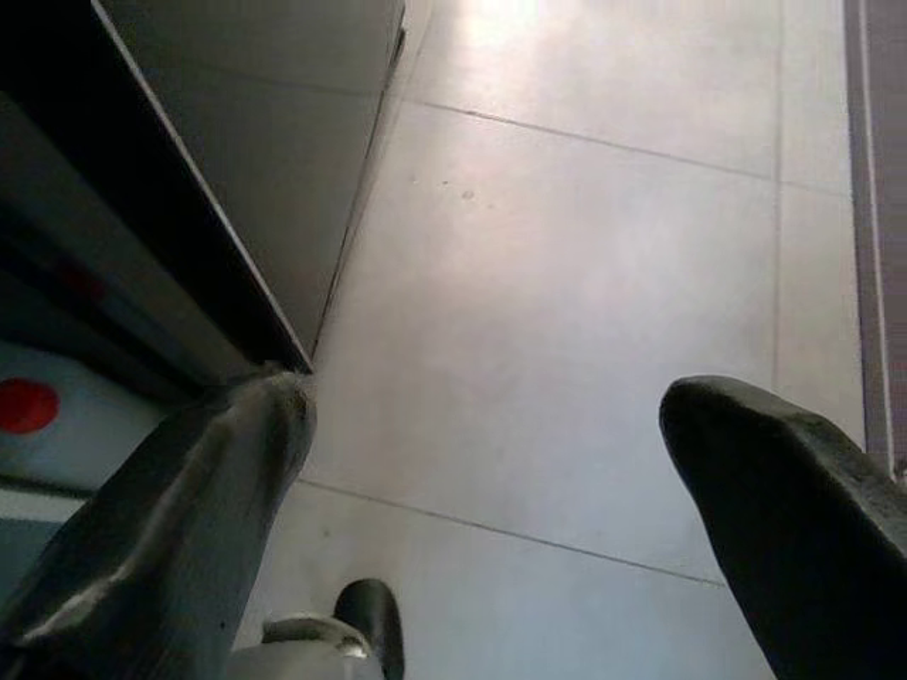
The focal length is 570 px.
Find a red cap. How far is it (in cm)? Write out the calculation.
Location: (30, 404)
Opposite edges: (29, 380), (29, 432)
Size in the image = 432 - 380 = 52 px
True size ~ 4.0 cm
Depth = focal length * true size / size in the image = 570 * 4.0 / 52 = 43.8 cm
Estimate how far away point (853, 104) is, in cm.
90.0
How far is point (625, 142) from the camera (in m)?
0.854
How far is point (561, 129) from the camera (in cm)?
85.6
